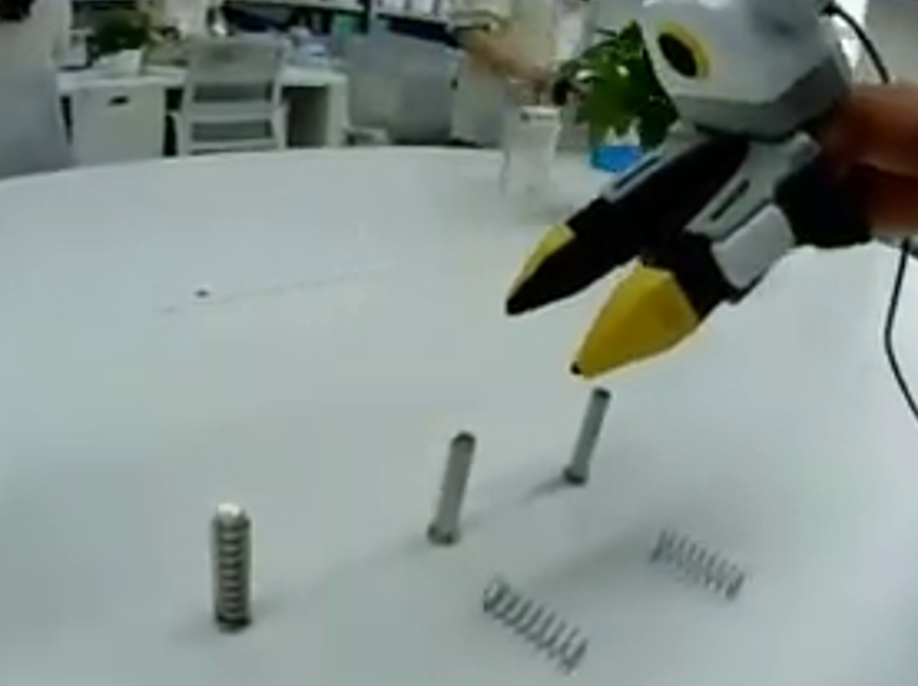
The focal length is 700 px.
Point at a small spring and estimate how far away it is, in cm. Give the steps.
Position in the image: (521, 611)
Edges: (489, 589), (583, 658)
Size in the image = sqrt((583 - 489)^2 + (658 - 589)^2) = 117 px
Actual size: about 5.4 cm
Depth = focal length * actual size / size in the image = 700 * 5.4 / 117 = 32.3 cm
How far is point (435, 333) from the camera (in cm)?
56.2
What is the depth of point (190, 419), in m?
0.409
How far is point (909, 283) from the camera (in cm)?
121.6
